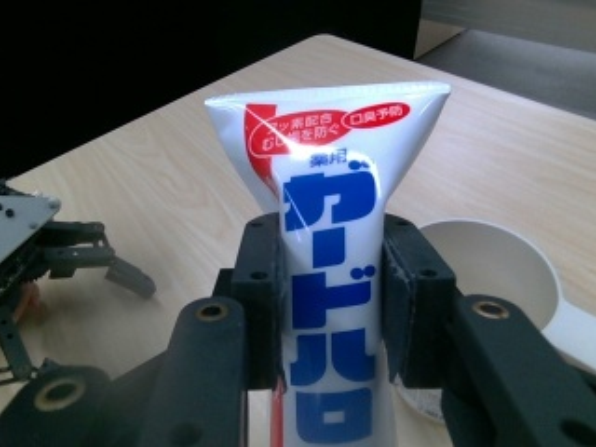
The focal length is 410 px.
Q1. From the camera's point of view, is the white toothpaste tube at column 325, row 224 more than 1.4 in away? If it isn't there, say missing.
A1. yep

Q2. Between the spot at column 444, row 311 and the spot at column 449, row 47, which is further from where the shot was taken?
A2. the spot at column 449, row 47

Q3. Is a white mug visible?
A3. yep

Q4. The spot at column 259, row 345 to the spot at column 270, row 161, how far?
A4. approximately 1.5 in

